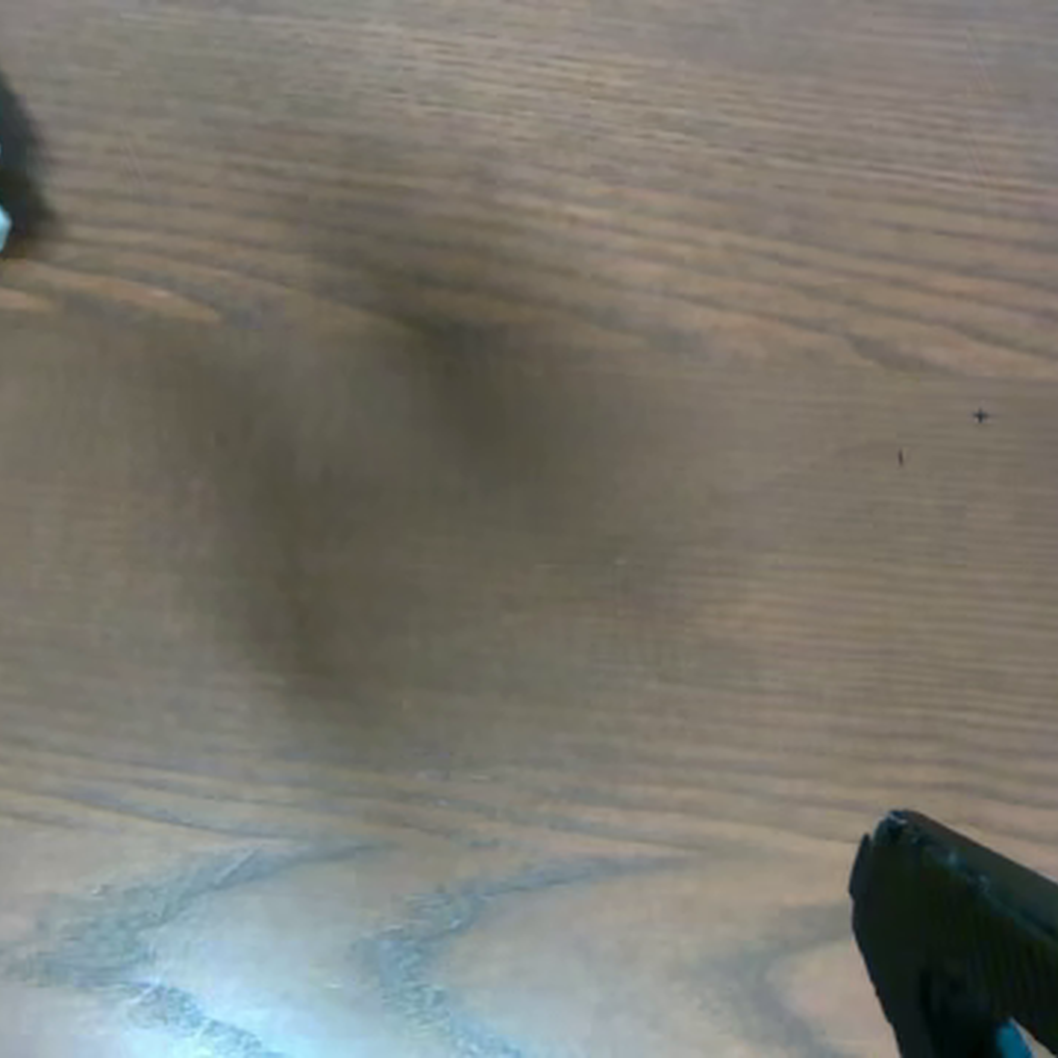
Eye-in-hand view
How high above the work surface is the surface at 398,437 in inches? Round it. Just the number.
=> 0
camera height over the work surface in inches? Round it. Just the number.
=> 13
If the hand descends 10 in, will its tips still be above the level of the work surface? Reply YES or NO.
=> NO
